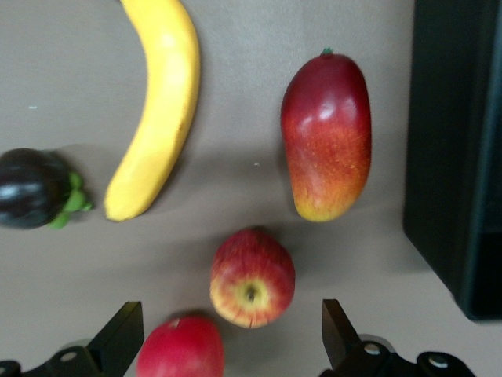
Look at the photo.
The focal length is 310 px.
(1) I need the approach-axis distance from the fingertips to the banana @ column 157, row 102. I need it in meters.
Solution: ~0.057 meters
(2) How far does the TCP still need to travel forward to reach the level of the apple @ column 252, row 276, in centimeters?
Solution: ~6.1 centimeters
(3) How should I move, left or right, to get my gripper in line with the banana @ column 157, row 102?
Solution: Left
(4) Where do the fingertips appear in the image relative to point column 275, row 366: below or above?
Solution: Above
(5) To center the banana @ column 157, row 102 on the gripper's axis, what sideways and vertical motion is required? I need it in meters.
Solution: 0.057 meters to the left, 0.120 meters up
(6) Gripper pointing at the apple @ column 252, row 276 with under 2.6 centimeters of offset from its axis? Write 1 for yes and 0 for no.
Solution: 1
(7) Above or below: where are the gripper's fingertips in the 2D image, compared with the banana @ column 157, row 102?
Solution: Below
